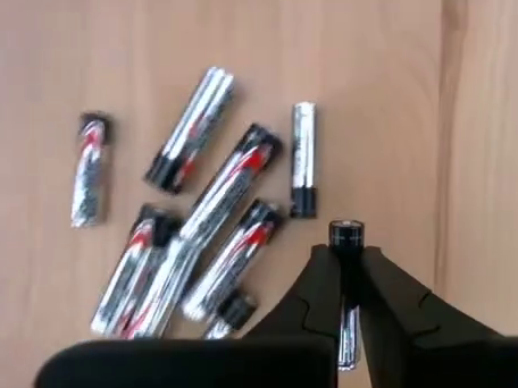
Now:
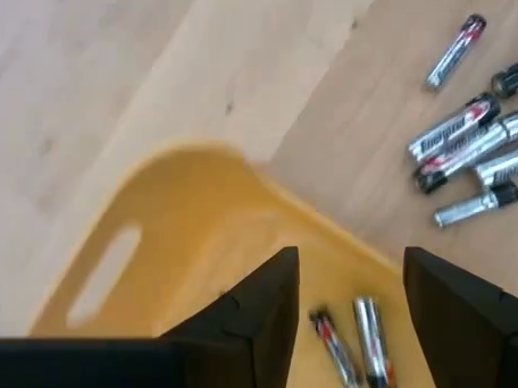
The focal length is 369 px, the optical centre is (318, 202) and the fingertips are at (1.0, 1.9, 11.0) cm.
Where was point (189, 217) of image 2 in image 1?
out of view
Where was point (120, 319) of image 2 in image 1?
out of view
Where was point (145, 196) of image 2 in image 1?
out of view
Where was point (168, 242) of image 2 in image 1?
out of view
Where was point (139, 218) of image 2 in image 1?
out of view
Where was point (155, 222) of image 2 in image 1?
out of view
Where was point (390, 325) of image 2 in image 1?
out of view
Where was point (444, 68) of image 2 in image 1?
[83, 199]
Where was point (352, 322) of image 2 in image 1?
out of view
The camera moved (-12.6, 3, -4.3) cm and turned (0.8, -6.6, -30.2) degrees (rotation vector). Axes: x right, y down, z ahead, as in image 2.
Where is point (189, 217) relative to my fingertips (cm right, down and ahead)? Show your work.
Same point in image 1: out of view, so can't triangulate
Depth ≈ 17.4 cm
Right of the camera = (x − centre x) × depth / focal length = (189 − 318) × 17.4 / 369 = -6.1 cm
Down from the camera = (y − centre y) × depth / focal length = (217 − 202) × 17.4 / 369 = 0.7 cm
Offset = (right, down, depth) − fingertips = (-6.1, 0.7, 17.4) − (1.0, 1.9, 11.0) = (-7.1, -1.2, 6.4) cm
Between the fingers? no
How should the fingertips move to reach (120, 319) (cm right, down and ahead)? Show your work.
Same point in image 1: out of view, so can't triangulate
Depth ≈ 16.9 cm
Right of the camera = (x − centre x) × depth / focal length = (120 − 318) × 16.9 / 369 = -9.1 cm
Down from the camera = (y − centre y) × depth / focal length = (319 − 202) × 16.9 / 369 = 5.4 cm
Offset = (right, down, depth) − fingertips = (-9.1, 5.4, 16.9) − (1.0, 1.9, 11.0) = (-10.1, 3.5, 5.9) cm
Between the fingers? no
